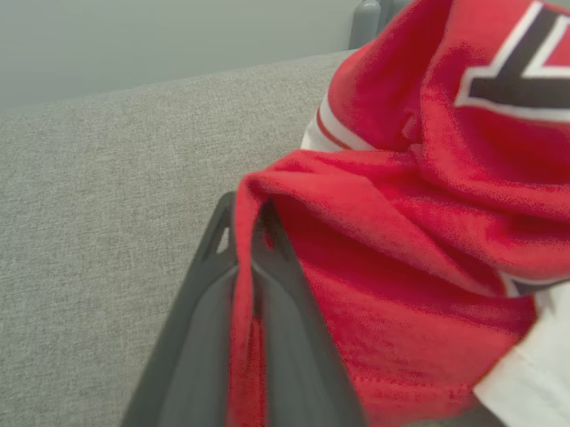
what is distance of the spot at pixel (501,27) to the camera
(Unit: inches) 3.2 inches.
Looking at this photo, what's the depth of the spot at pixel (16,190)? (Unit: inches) 7.1 inches.
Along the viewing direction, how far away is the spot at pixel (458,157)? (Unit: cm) 9.1 centimeters.
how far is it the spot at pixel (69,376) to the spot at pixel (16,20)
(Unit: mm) 458 millimeters.
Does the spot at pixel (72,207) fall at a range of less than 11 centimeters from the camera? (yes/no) No.
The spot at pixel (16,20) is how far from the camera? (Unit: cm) 39.5 centimeters.
